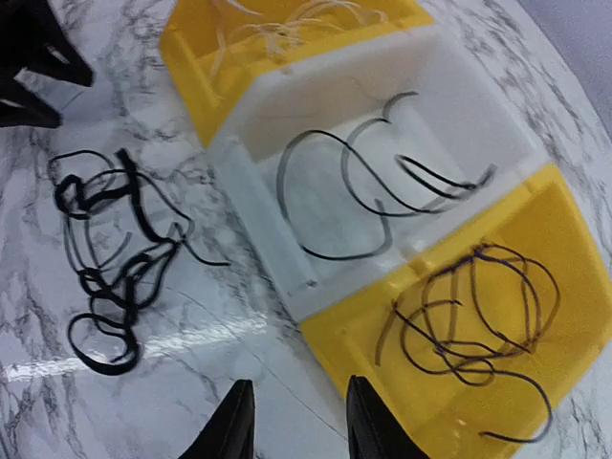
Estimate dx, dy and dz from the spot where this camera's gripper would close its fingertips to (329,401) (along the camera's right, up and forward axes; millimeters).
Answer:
(19, -60, 99)

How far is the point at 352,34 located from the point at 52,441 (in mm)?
359

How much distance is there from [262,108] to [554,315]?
243 millimetres

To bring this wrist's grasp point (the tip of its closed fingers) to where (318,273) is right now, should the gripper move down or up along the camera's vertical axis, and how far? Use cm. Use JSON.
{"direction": "up", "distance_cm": 2.2}

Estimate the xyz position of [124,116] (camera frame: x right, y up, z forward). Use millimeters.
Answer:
(-145, 93, 240)

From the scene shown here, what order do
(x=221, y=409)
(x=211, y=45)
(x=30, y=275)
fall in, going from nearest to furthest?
1. (x=221, y=409)
2. (x=30, y=275)
3. (x=211, y=45)

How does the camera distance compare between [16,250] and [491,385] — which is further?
[16,250]

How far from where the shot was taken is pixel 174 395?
18.7 centimetres

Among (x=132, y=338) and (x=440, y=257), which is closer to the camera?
(x=440, y=257)

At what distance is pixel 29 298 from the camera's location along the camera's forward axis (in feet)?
0.641

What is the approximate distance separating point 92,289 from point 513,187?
277 millimetres

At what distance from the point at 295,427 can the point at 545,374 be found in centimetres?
16.1

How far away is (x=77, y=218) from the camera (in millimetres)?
215

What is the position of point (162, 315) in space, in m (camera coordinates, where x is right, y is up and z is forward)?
(-0.090, -0.058, 0.201)

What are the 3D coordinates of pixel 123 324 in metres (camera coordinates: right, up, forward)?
(-0.119, -0.066, 0.197)

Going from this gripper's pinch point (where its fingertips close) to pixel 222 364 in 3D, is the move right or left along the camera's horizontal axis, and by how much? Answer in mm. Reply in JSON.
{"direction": "left", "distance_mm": 50}

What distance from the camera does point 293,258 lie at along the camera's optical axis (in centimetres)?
17.1

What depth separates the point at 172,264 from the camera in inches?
8.30

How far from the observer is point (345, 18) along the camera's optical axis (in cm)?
26.2

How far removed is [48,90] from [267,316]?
1.006 feet

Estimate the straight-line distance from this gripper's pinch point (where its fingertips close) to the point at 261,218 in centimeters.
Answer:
10.6

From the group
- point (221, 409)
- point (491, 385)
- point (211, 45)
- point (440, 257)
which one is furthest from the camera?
point (211, 45)

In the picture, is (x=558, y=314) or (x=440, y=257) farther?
(x=558, y=314)

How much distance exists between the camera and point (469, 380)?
19.5 centimetres

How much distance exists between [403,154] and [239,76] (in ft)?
0.445

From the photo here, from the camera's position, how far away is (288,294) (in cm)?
17.8

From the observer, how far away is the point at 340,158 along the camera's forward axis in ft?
0.772
